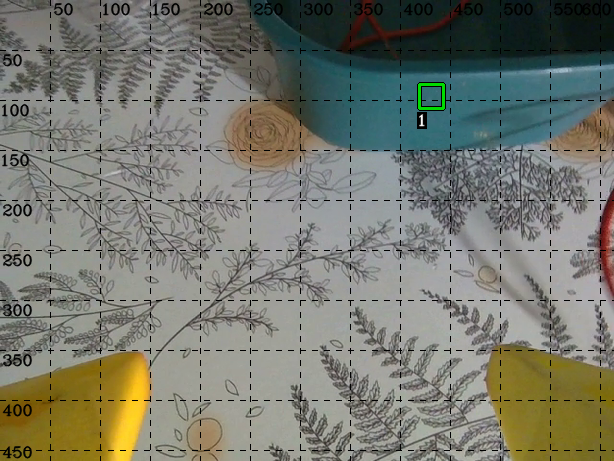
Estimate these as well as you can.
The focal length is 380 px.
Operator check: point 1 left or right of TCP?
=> right
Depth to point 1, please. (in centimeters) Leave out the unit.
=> 12.1
